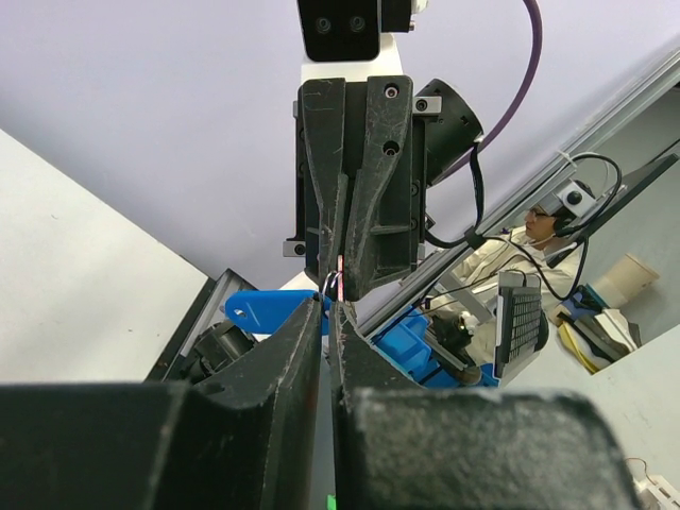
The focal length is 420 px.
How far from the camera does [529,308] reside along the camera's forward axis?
0.79m

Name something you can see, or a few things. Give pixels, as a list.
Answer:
- keyring (271, 310)

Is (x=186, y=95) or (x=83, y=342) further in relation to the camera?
(x=186, y=95)

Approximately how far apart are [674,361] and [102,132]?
100.88 inches

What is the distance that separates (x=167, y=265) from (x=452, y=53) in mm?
600

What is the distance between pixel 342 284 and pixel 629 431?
8.011 feet

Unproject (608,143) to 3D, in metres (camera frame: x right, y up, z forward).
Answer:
(0.469, 0.201, 0.716)

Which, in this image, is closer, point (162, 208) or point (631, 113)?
point (631, 113)

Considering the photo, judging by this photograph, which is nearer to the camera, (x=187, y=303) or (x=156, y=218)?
(x=187, y=303)

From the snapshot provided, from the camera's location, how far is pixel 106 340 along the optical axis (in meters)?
0.56

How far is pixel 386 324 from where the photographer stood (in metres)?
0.86

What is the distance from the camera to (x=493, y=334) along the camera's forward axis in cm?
151.6

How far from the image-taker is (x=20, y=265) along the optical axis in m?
0.55

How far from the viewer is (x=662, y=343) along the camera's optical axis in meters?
2.14

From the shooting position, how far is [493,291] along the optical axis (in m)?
0.85

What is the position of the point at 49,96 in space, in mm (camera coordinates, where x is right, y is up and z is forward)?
(-502, 285, 719)

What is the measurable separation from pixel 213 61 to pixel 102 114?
0.743 ft

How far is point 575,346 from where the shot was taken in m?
2.45
